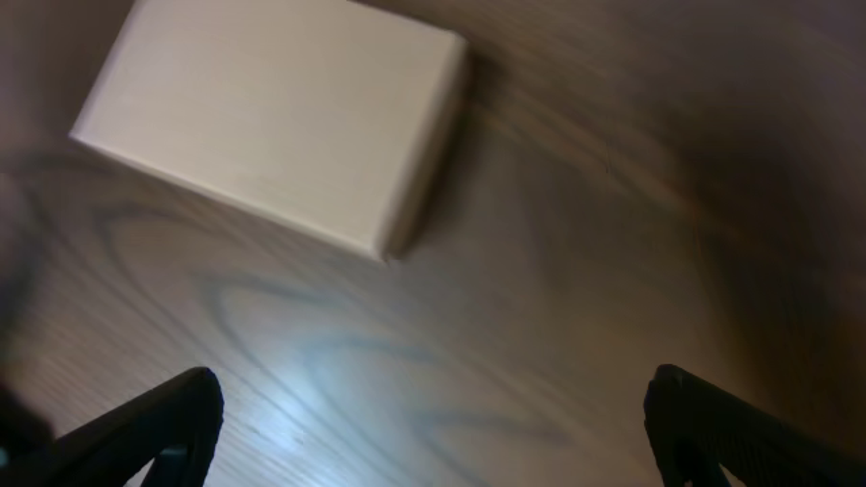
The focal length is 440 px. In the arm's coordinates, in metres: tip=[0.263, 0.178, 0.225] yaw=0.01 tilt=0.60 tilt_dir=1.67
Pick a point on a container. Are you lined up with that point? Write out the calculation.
Container: at (271, 115)
Where the gripper would land if lowered vertically: (449, 341)
Error right in the image ~ -0.099 m
Error up in the image ~ 0.131 m
Image right, in the arm's axes = (cos(yaw), sin(yaw)) = (cos(0.01), sin(0.01)) = (1.000, 0.010)
Image up, in the arm's axes = (-sin(yaw), cos(yaw)) = (-0.010, 1.000)
Move = error right * image right + error up * image up = -0.099 * (1.000, 0.010) + 0.131 * (-0.010, 1.000) = (-0.100, 0.130) m
Target = tip + move = (0.263, 0.178) + (-0.100, 0.130) = (0.163, 0.308) m
Distance to move = sqrt((-0.100)**2 + 0.130**2) = 0.164 m
Lined up (within 0.02 m)? 0.164 >= 0.02, so no
